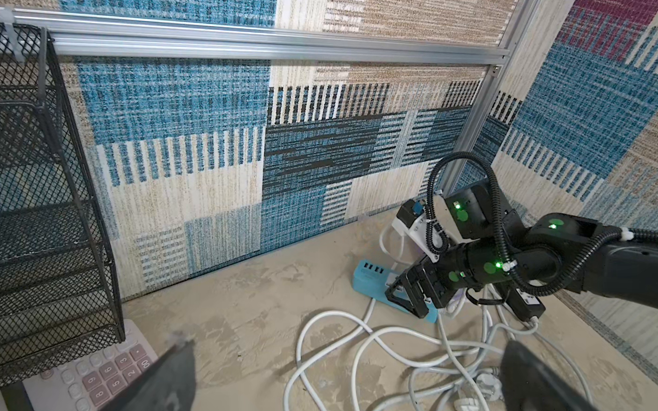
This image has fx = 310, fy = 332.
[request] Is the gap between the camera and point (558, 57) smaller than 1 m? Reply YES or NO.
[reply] YES
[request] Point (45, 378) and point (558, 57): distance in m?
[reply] Taking depth into account, point (45, 378) and point (558, 57) are 0.960 m apart.
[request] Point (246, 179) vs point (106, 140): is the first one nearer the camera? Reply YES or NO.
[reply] NO
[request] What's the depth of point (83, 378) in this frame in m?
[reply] The photo places point (83, 378) at a depth of 0.418 m.
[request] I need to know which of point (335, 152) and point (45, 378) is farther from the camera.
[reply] Between point (45, 378) and point (335, 152), the one that lies farther from the camera is point (335, 152).
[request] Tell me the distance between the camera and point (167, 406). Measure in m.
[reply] Point (167, 406) has a depth from the camera of 0.090 m.
